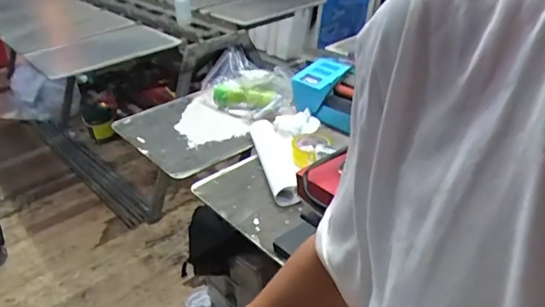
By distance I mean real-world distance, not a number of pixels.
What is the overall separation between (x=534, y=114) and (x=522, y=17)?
0.142 feet

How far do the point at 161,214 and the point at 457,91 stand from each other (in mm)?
2227

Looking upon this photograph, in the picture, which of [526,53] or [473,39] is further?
[473,39]

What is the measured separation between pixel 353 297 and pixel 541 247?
230 millimetres

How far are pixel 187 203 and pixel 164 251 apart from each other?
39.4 centimetres

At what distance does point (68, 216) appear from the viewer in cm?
242.1

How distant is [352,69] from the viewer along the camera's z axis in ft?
4.259

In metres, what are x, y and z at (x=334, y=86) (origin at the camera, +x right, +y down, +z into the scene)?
(0.165, -0.180, 1.280)

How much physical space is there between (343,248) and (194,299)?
1.505 metres

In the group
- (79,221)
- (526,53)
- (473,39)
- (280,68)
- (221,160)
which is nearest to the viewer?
(526,53)

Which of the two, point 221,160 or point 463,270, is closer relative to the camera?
point 463,270

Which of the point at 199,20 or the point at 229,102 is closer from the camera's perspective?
the point at 229,102

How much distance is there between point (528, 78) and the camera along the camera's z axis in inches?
7.68

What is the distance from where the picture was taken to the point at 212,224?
1477 mm

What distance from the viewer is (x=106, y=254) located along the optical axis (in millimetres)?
2074

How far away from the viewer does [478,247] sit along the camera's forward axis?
0.668 ft

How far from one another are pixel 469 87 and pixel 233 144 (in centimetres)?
105.4

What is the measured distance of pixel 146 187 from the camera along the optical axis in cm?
239.5

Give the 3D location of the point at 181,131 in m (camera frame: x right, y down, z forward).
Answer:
(-0.253, -0.061, 1.328)

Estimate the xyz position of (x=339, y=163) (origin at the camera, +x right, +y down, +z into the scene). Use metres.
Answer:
(0.103, 0.015, 0.734)

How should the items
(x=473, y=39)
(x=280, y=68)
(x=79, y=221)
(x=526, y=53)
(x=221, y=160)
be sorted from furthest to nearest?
(x=79, y=221) → (x=280, y=68) → (x=221, y=160) → (x=473, y=39) → (x=526, y=53)

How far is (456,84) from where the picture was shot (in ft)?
0.749

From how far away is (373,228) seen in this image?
0.935 ft
